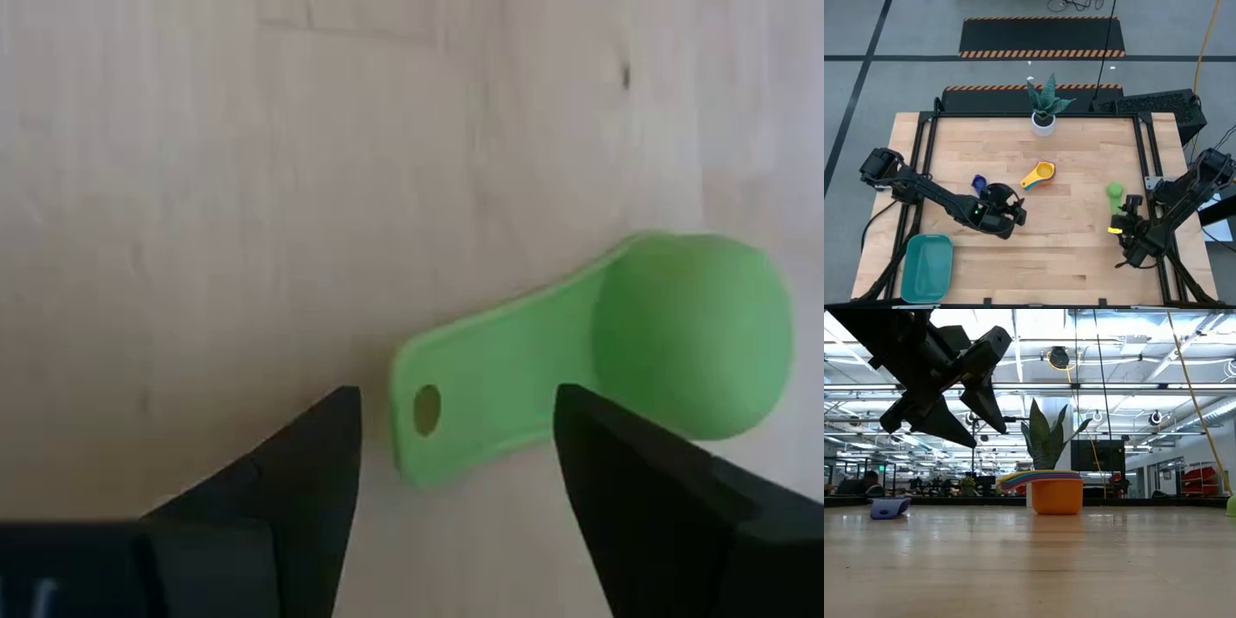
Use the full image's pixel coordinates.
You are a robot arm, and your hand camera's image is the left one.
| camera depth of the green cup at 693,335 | 12.9 centimetres. |
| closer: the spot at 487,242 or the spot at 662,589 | The spot at 662,589. |
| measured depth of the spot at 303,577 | 6.7 centimetres. |
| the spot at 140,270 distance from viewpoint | 9.1 centimetres. |
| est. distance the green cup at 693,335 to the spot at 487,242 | 5.2 centimetres. |
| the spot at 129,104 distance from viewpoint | 8.9 centimetres. |
